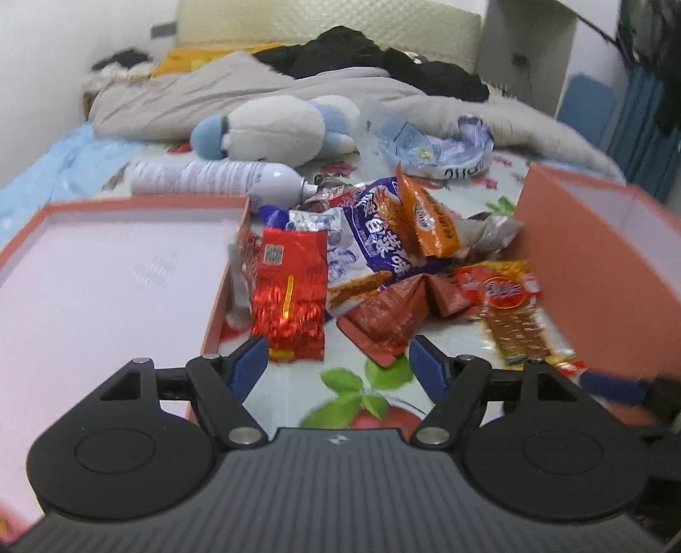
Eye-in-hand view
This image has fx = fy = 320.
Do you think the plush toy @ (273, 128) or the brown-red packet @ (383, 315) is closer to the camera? brown-red packet
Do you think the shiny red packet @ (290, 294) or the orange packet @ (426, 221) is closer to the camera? shiny red packet
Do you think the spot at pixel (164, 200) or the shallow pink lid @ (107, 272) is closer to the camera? shallow pink lid @ (107, 272)
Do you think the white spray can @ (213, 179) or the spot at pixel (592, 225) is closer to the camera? spot at pixel (592, 225)
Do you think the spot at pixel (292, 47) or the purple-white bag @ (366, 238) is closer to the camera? purple-white bag @ (366, 238)
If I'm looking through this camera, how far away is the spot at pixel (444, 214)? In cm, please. 28.8
